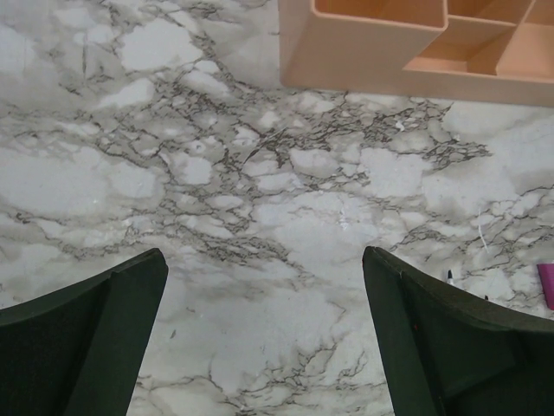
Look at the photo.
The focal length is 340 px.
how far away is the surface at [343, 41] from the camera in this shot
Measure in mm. About 207 mm.
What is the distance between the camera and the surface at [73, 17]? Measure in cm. 24.2 cm or so.
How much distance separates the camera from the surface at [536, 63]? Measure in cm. Estimated at 28.7 cm.
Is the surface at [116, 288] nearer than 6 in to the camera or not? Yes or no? Yes
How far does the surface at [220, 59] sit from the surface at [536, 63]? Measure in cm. Approximately 26.7 cm.
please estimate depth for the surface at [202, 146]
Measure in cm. 25.2 cm, roughly.
